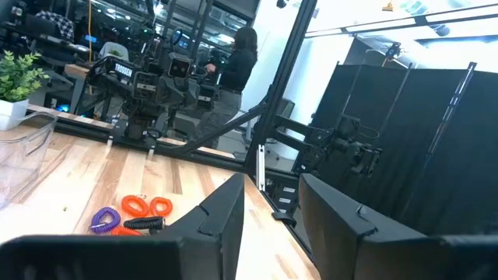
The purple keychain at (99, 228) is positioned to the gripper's left.
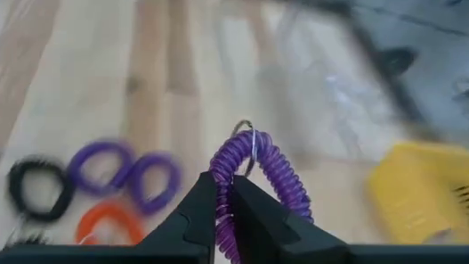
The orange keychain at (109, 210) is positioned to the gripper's left.
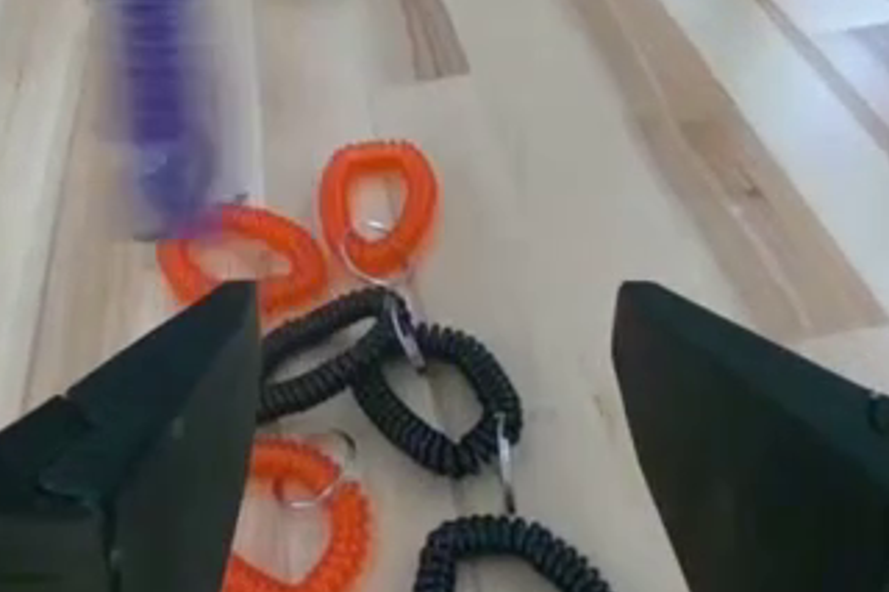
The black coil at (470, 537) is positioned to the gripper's right.
